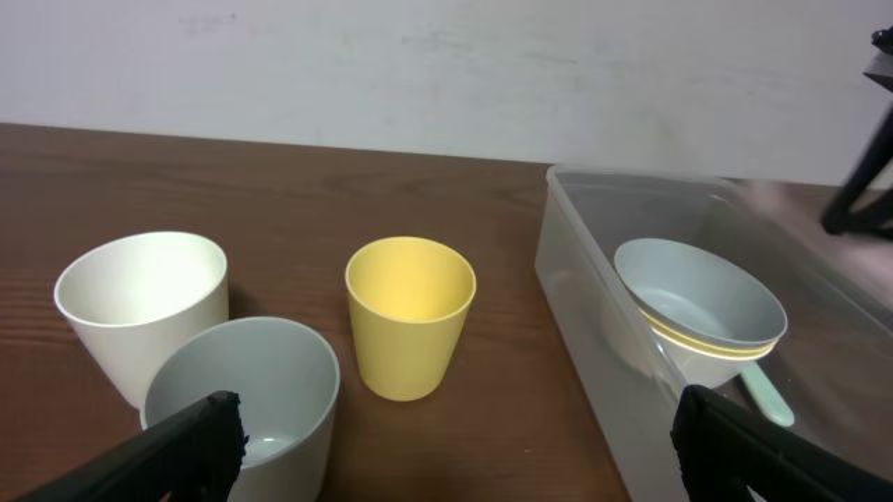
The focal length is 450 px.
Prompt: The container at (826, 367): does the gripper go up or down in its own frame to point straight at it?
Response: down

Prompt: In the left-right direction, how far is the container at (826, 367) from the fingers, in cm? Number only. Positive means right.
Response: 26.1

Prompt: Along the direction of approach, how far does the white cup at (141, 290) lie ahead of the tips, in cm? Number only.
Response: 15.7

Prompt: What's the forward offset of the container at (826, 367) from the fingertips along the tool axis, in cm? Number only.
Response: 17.3

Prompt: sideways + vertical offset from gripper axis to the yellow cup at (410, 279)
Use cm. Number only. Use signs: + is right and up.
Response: (-2.6, -7.7)

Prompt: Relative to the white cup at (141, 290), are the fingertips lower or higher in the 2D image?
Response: lower

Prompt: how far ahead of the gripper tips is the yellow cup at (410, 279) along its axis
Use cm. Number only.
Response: 19.2

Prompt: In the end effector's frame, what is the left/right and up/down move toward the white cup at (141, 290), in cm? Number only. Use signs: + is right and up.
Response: (-18.2, -6.5)

